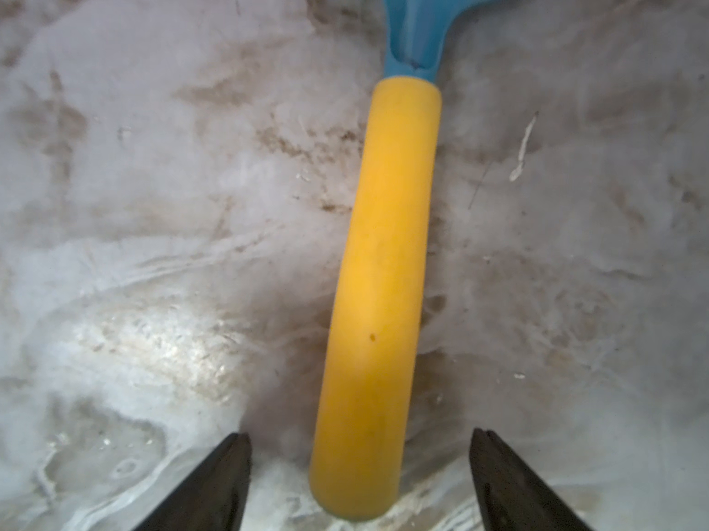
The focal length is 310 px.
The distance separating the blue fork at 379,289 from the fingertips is 53 mm.
